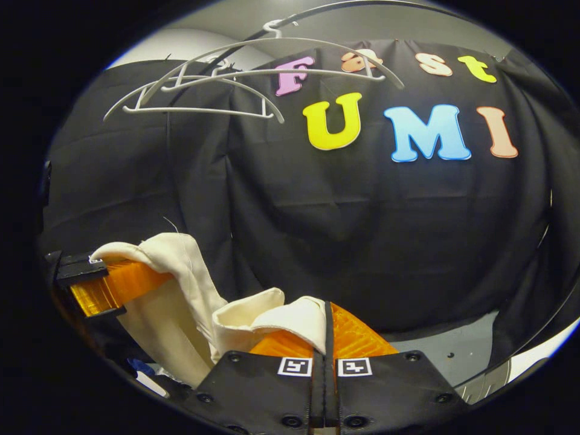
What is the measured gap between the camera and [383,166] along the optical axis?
2.066 ft

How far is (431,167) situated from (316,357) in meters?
0.749

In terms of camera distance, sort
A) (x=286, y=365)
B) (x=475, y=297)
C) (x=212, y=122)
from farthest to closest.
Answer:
1. (x=212, y=122)
2. (x=475, y=297)
3. (x=286, y=365)

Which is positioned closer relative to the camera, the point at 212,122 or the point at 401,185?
the point at 401,185

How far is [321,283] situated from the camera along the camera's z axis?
2.567 feet

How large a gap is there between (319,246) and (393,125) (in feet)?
2.077

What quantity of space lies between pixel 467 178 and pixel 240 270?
3.701 ft

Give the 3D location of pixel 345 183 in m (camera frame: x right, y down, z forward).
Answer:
(0.207, -0.145, 0.696)

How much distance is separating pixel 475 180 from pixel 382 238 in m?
0.470

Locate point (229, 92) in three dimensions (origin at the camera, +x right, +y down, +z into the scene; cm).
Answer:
(-45.3, -94.3, 100.1)

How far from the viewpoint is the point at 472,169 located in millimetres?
466

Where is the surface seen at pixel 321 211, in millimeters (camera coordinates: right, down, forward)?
(119, -25, 740)

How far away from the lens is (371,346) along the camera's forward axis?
0.074 m

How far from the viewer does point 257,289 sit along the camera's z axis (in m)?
0.926

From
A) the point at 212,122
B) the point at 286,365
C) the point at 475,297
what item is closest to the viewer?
the point at 286,365

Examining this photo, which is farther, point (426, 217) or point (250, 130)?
point (250, 130)

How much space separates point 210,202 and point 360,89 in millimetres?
923

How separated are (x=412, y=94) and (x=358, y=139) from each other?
367 millimetres

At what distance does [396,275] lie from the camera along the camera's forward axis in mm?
648

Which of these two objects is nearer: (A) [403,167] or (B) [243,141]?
(A) [403,167]

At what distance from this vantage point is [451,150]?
50.2cm

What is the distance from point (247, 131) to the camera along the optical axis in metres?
0.904

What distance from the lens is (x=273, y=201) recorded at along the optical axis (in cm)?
82.8
